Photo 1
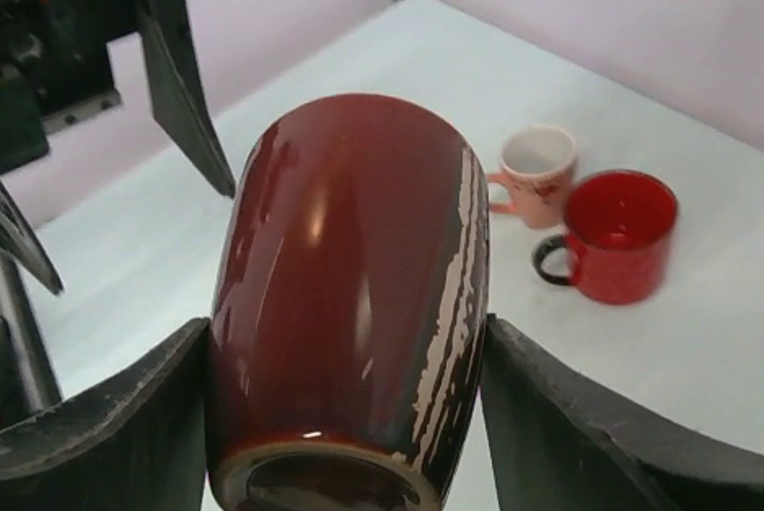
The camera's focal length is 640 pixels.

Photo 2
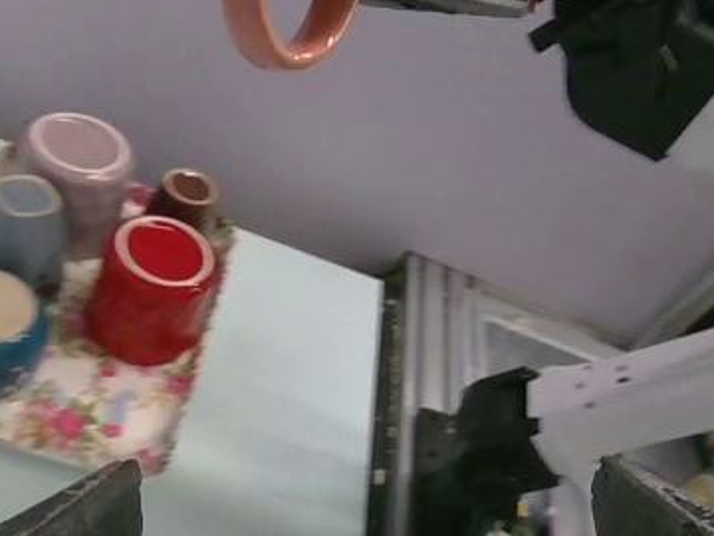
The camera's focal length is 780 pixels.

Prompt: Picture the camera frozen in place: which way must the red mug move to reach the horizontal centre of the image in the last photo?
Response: right

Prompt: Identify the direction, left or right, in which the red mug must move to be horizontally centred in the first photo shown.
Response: left

